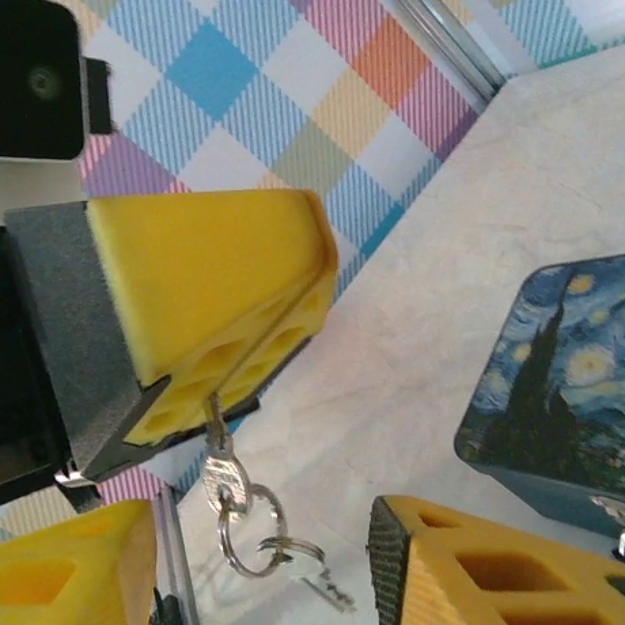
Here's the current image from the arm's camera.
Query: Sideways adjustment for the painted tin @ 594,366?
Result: Right 6.2 in
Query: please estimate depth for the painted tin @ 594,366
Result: ~9.8 in
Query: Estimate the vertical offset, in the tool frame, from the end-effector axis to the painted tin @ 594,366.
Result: Down 2.2 in
